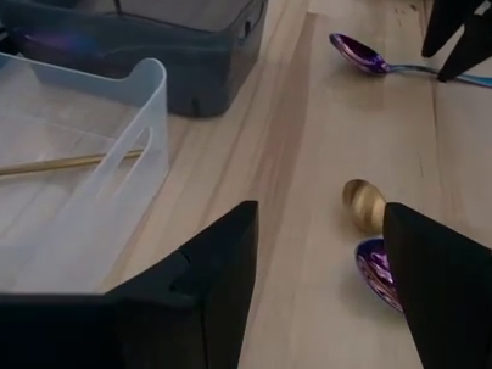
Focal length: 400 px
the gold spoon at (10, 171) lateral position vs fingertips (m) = 0.203 to the left
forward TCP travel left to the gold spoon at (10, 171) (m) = 0.149
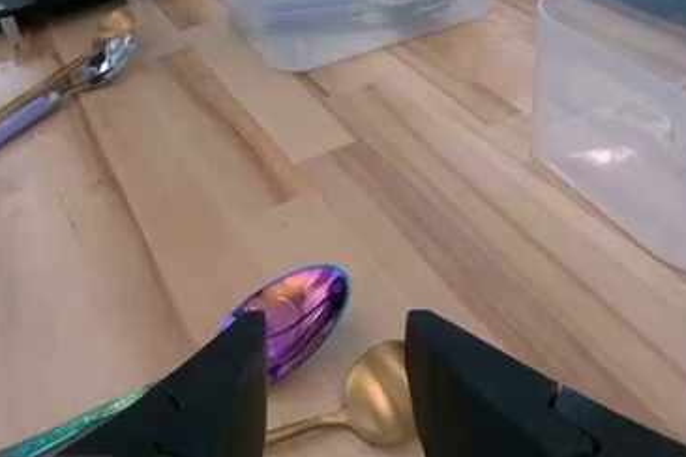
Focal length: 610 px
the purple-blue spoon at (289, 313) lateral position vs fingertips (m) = 0.010 to the left
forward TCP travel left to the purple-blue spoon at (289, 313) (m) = 0.115
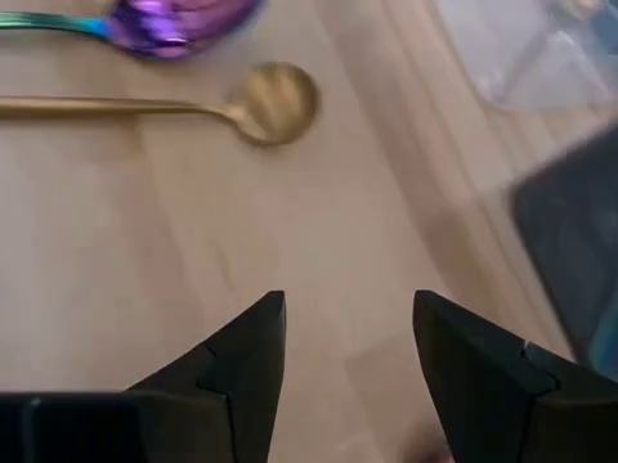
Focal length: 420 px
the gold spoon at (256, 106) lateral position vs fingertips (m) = 0.036 to the left
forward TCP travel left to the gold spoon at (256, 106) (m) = 0.086
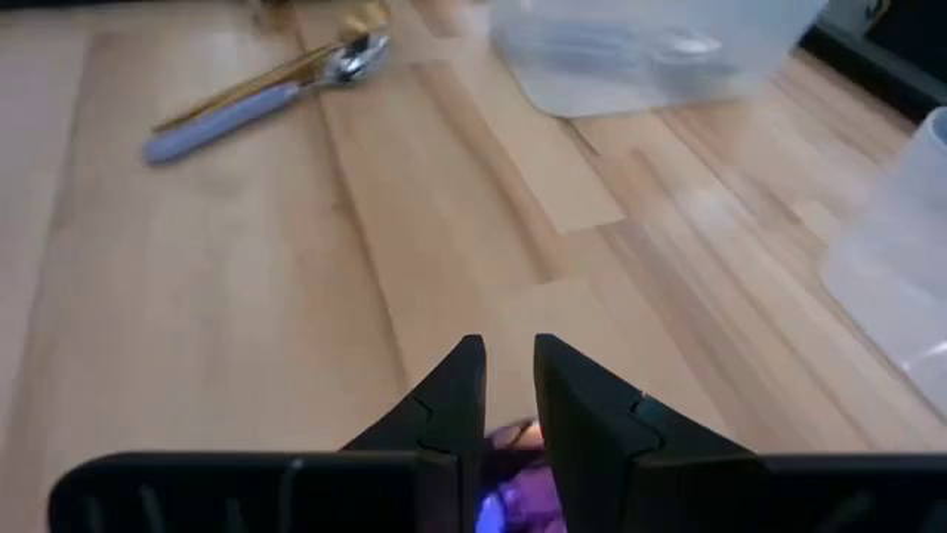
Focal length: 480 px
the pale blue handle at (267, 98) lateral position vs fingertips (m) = 0.132 to the left
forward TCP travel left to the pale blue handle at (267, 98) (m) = 0.206
